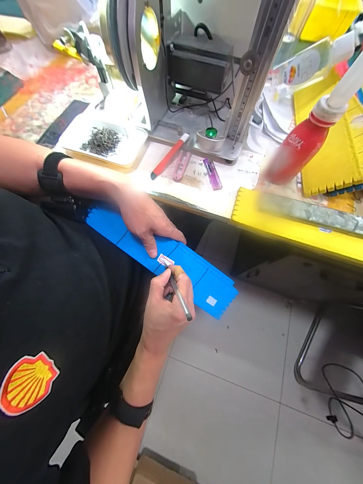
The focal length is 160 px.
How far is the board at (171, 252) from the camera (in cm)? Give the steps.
Edge pixels: (92, 205), (229, 305)
True size ≈ 34.8 cm
Apparent size = √((229 - 92)² + (305 - 205)²) = 170 px
Distance = focal length × true size / apparent size = 160 × 34.8 / 170 = 32.8 cm
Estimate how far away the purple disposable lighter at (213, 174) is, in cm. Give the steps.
Edge pixels: (206, 158), (218, 190)
True size ≈ 7.0 cm
Apparent size = √((218 - 206)² + (190 - 158)²) = 34 px
Distance = focal length × true size / apparent size = 160 × 7.0 / 34 = 32.9 cm
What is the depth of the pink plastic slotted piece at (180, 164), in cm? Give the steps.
Edge pixels: (186, 151), (175, 181)
True size ≈ 6.8 cm
Apparent size = √((186 - 175)² + (181 - 151)²) = 32 px
Distance = focal length × true size / apparent size = 160 × 6.8 / 32 = 34.0 cm
